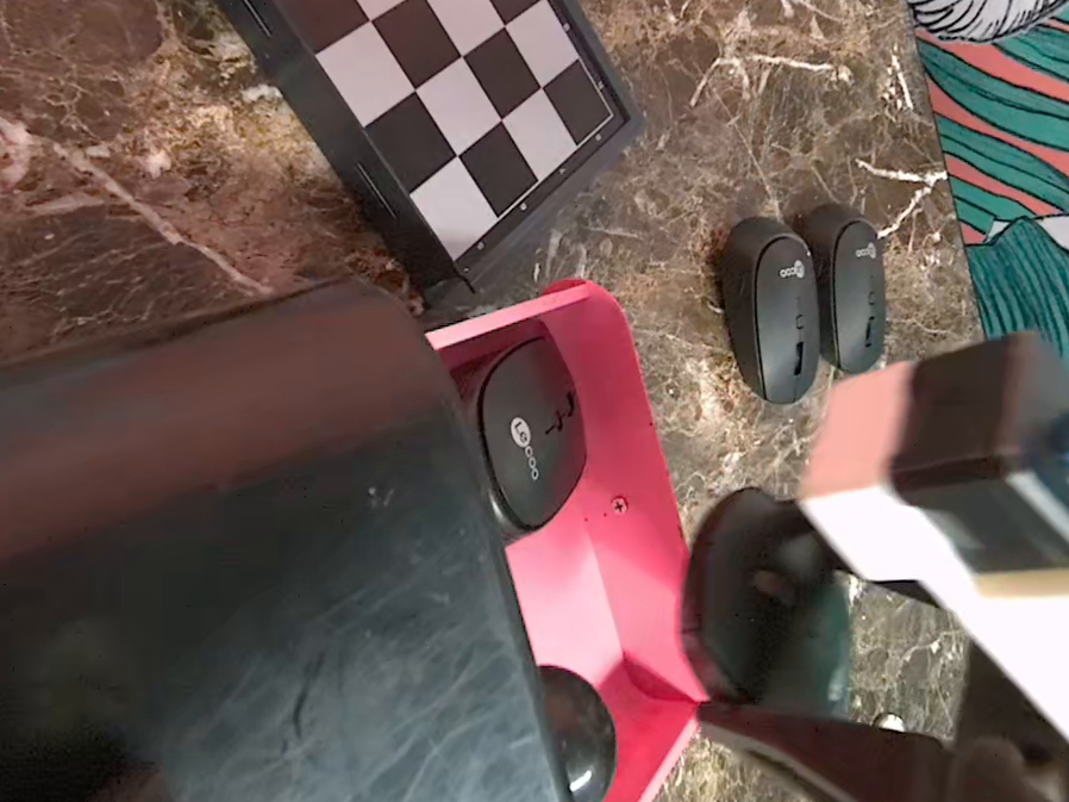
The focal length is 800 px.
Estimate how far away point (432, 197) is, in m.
0.302
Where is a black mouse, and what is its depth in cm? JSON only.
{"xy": [768, 262], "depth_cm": 42.4}
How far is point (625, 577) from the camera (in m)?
0.343
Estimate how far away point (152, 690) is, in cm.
10.0
